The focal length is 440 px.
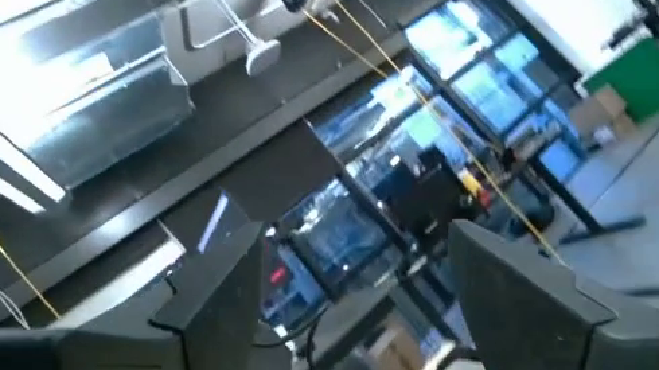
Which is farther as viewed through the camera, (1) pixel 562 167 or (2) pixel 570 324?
(1) pixel 562 167

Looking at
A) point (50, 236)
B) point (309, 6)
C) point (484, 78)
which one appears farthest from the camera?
point (484, 78)

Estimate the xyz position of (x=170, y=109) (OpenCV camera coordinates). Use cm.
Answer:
(-127.6, -60.6, 343.5)

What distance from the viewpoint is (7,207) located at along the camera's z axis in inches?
121.86

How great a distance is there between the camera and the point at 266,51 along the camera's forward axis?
137.55 inches

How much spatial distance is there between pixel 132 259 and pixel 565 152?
13.165 ft

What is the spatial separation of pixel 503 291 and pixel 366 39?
13.675 feet

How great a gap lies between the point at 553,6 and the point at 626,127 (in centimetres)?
134.8

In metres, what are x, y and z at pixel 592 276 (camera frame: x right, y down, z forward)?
(1.652, 0.572, 2.786)

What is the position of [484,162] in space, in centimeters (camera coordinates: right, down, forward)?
(115.4, -17.4, 326.0)

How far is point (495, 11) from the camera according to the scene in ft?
14.44

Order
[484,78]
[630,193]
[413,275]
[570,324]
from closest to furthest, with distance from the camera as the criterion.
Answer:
[570,324] < [413,275] < [630,193] < [484,78]

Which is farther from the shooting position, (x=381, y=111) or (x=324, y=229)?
(x=381, y=111)

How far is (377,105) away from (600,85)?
228.2cm

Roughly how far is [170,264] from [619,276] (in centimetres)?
292.5

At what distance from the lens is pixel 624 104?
4222mm

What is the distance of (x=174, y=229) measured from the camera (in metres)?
3.30

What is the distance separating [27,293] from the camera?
300.0 centimetres

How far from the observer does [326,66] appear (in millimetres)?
3853

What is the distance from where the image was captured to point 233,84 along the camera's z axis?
364.4cm

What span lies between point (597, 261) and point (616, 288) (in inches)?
17.72

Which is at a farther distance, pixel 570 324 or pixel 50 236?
pixel 50 236

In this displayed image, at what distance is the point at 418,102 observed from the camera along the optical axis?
13.150 feet
